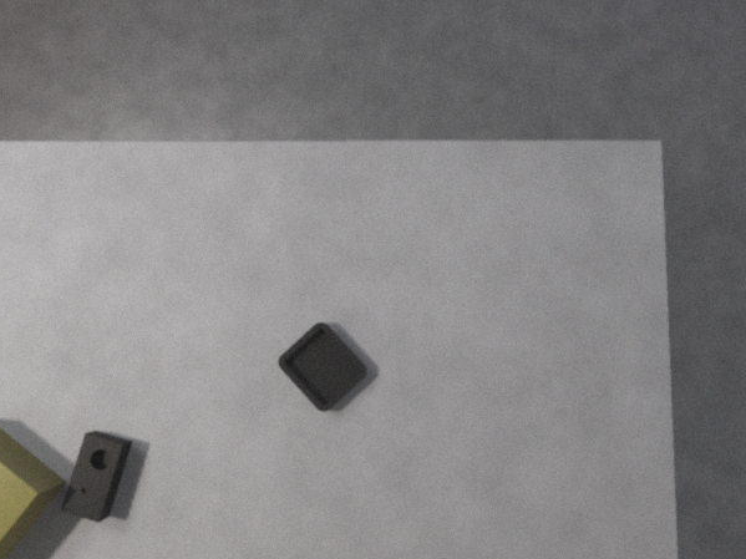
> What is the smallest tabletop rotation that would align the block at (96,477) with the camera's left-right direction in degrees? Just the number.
74
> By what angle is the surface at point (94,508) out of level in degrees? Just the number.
0
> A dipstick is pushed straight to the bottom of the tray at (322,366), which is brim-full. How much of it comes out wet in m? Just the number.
0.012
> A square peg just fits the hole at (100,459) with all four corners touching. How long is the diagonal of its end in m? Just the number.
0.020
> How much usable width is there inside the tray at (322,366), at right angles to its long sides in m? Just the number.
0.054
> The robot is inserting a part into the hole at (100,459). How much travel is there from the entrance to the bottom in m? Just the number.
0.016
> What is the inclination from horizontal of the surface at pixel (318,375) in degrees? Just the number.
0
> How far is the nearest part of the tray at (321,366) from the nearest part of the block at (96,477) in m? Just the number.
0.174
